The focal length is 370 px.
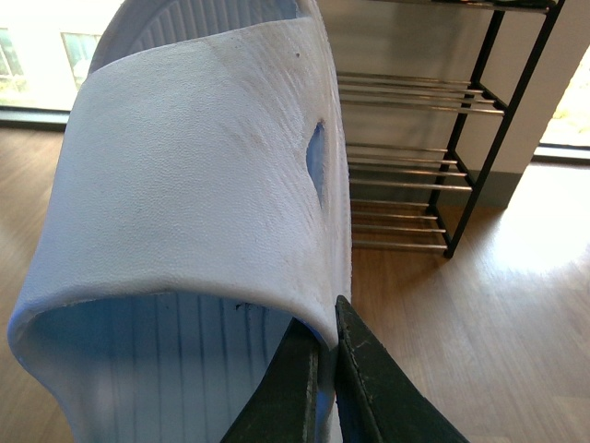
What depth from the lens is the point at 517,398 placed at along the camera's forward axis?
23.79 inches

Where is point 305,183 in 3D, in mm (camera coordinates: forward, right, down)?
(85, 2, -10)

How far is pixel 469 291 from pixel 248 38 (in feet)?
2.692

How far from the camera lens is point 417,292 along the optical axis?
771 mm

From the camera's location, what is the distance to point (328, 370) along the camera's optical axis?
7.8 cm

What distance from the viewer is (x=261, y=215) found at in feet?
0.243

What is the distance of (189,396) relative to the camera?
0.125m

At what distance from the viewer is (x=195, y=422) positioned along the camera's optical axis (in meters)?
0.123

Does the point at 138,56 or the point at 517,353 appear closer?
the point at 138,56

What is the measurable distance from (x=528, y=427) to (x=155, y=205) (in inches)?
27.90

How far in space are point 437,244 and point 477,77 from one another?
1.273 feet

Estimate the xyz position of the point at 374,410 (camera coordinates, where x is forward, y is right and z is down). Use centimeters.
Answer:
(6.1, 1.3, 3.1)

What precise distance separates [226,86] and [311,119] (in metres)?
0.023

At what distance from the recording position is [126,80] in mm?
87

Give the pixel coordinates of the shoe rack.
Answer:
[415,156]

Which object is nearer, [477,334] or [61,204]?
[61,204]

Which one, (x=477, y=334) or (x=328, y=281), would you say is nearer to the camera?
(x=328, y=281)

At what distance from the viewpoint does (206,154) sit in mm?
76
